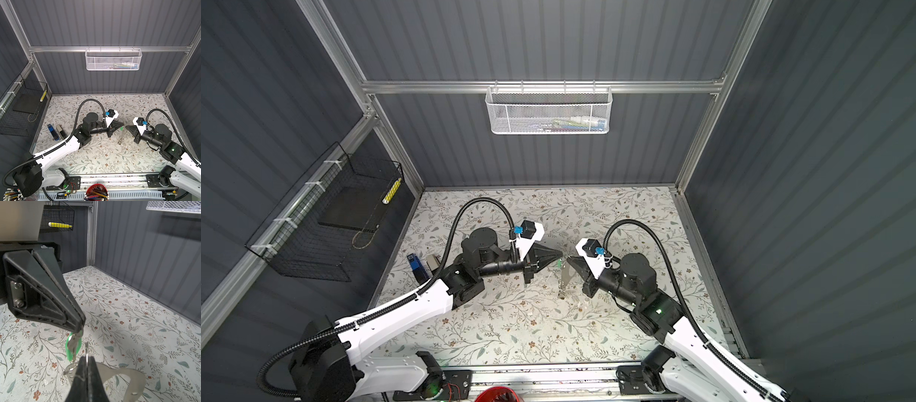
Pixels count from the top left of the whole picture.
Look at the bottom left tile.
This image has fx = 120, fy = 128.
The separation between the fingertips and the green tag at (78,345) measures two centimetres.
